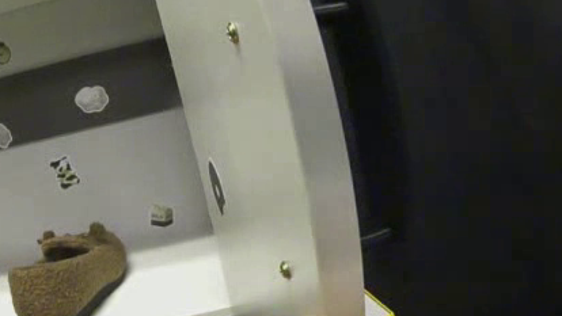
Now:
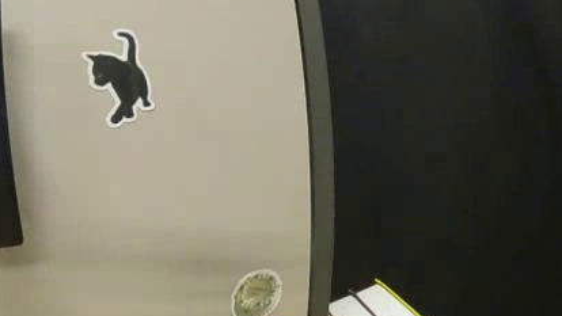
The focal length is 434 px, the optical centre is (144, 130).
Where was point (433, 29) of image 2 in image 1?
[364, 17]
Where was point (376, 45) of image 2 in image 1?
hidden
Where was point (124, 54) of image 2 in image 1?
moved
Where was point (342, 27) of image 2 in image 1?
hidden
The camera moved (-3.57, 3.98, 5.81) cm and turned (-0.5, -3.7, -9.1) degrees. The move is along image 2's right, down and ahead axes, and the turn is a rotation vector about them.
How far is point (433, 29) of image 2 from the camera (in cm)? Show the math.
In image 1: (364, 17)
Lens distortion: too large to triangulate
Depth ≈ 76.0 cm
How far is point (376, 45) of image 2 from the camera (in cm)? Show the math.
In image 1: hidden, so can't triangulate
Depth ≈ 78.2 cm
